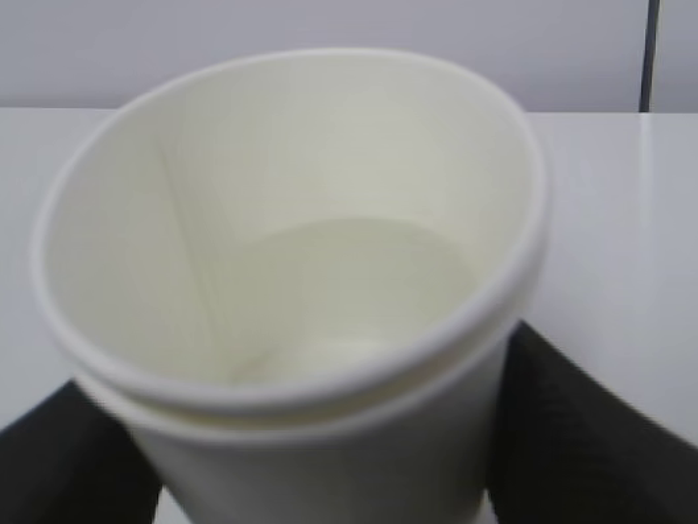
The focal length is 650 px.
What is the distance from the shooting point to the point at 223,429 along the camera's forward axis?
0.217 ft

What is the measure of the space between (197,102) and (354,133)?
1.08 inches

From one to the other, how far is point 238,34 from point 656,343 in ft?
0.778

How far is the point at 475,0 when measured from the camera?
0.266 metres

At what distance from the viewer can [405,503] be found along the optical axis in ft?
0.279

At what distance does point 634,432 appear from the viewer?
8.1 centimetres

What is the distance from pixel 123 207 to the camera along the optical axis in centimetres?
10.0

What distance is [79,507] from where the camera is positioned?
76mm

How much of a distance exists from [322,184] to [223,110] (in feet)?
0.075

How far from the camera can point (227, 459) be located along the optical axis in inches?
2.73

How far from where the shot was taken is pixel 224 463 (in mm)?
70

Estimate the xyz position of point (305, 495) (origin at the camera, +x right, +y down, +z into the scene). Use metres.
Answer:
(-0.005, 0.026, 0.075)

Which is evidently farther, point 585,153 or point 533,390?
point 585,153

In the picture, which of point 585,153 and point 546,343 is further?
point 585,153

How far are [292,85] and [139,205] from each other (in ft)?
0.107

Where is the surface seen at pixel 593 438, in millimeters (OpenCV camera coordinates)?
(29, 21, 80)

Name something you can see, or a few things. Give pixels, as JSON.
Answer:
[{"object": "cup", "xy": [302, 294]}]

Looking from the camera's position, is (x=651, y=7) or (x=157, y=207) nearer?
(x=157, y=207)
